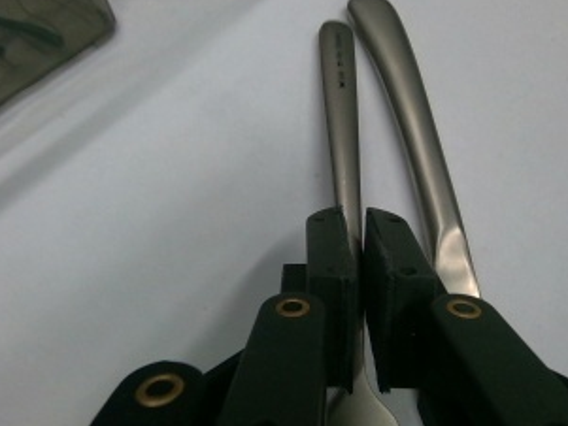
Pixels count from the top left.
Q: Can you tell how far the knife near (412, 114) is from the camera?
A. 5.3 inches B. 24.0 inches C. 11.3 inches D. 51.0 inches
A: A.
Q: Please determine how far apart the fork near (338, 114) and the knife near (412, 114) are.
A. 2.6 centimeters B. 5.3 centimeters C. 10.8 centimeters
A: A.
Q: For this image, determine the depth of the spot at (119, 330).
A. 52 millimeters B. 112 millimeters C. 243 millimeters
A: B.
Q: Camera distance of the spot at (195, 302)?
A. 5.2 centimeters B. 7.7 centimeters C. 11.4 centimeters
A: C.
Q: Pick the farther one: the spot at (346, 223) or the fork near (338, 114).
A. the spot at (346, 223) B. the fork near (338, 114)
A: B.
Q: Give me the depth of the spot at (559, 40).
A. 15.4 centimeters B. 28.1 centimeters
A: A.
